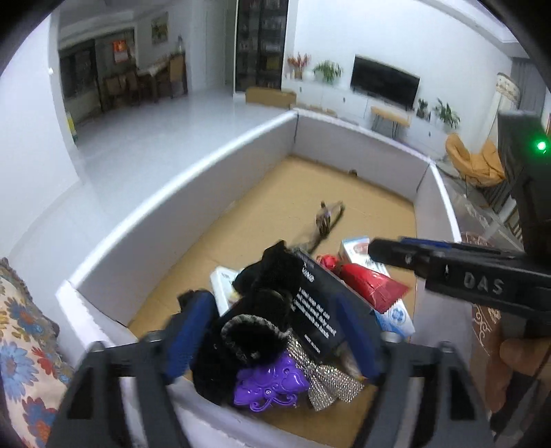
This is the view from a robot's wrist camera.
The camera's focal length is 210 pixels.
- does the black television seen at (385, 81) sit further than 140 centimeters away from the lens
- Yes.
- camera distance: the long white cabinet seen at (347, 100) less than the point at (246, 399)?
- No.
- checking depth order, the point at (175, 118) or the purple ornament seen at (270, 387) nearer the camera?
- The purple ornament seen at (270, 387).
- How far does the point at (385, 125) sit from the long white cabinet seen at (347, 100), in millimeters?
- ~601 millimeters.
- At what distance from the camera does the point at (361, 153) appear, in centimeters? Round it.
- ~37 centimeters.
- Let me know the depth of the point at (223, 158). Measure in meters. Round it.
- ~0.25 meters.
